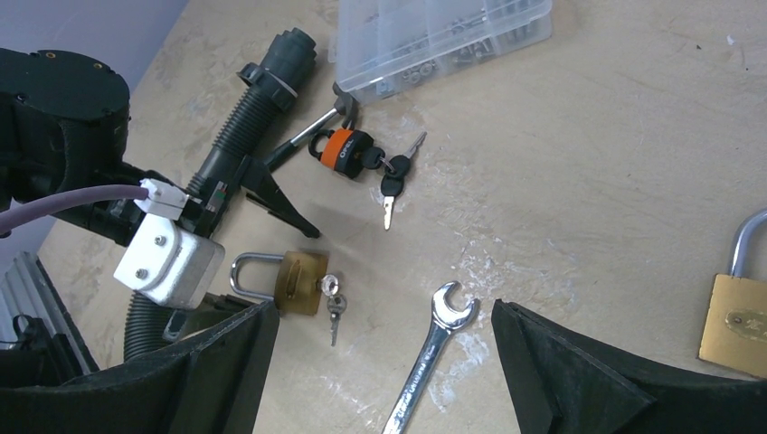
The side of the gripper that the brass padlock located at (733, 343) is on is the right.
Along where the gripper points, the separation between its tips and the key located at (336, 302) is 5 in.
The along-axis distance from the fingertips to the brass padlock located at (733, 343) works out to 1 in.
